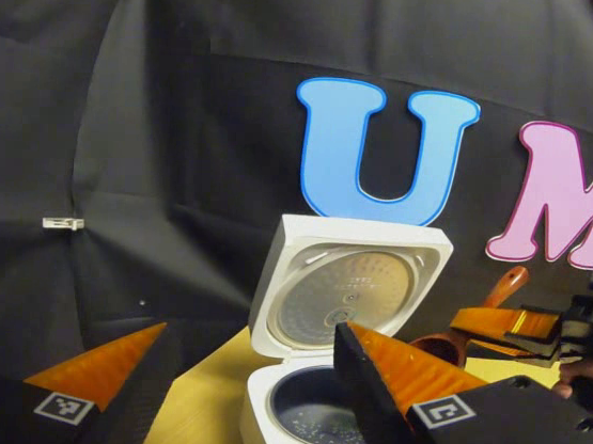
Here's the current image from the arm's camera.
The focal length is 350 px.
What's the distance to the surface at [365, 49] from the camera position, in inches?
Roughly 21.9 in from the viewpoint.
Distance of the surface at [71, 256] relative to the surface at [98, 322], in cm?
I get 22.2 cm.
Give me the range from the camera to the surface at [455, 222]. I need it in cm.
60.7 cm from the camera.
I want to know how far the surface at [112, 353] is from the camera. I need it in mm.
Roughly 114 mm from the viewpoint.
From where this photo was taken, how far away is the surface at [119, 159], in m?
The depth is 0.701 m.
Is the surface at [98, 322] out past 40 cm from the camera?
yes
